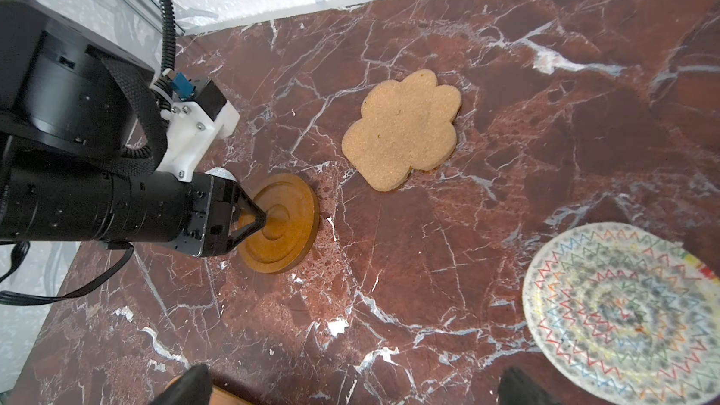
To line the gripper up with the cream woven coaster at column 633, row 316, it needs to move 0.181 metres right.
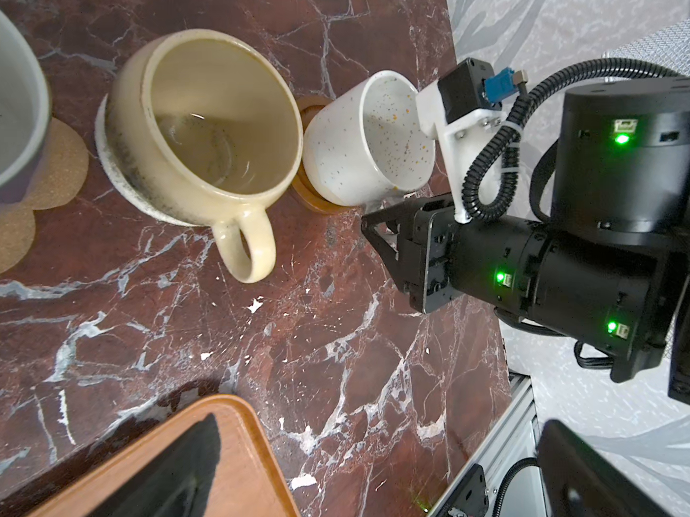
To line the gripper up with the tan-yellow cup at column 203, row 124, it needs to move 0.127 metres left.
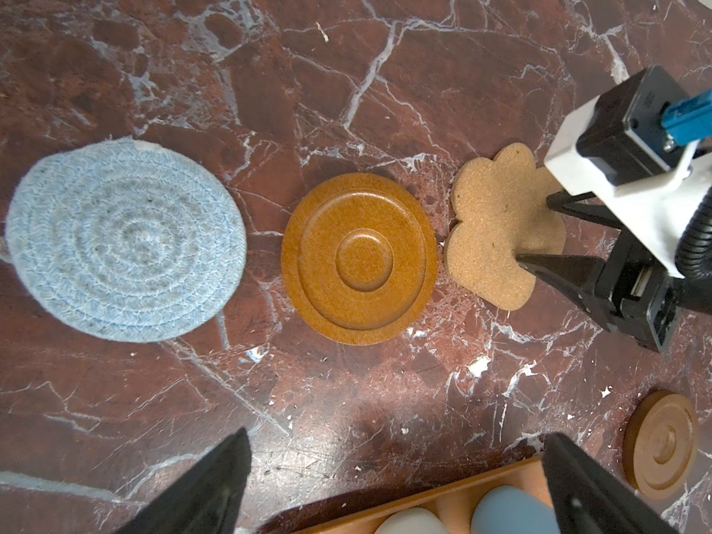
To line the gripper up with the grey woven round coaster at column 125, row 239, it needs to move 0.147 metres left.
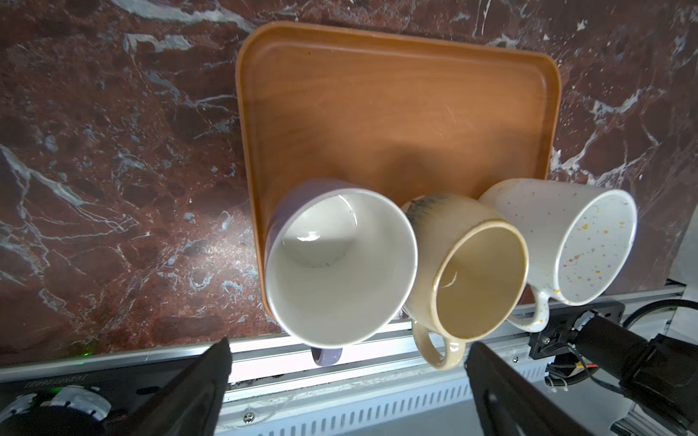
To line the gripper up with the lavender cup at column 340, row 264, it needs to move 0.005 metres left.
